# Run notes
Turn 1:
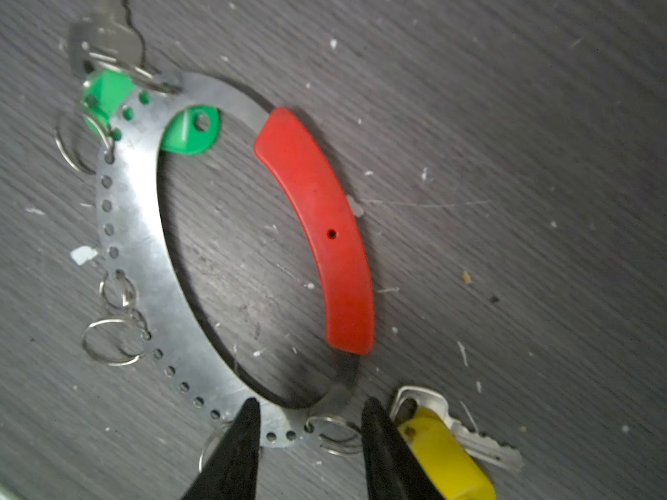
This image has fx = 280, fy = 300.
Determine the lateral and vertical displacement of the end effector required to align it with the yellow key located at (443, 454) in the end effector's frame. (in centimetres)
4.7 right, then 1.6 down

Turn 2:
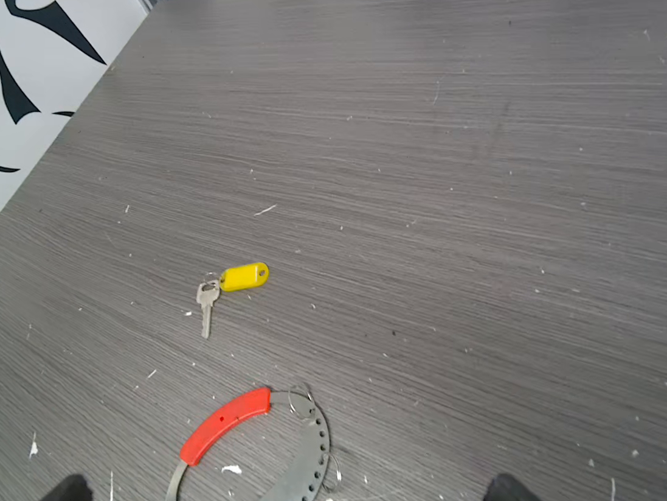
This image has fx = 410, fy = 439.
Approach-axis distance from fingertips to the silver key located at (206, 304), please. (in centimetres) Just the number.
25.5

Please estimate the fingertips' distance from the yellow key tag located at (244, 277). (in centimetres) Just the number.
27.8

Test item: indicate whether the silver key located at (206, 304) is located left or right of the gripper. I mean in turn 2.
left

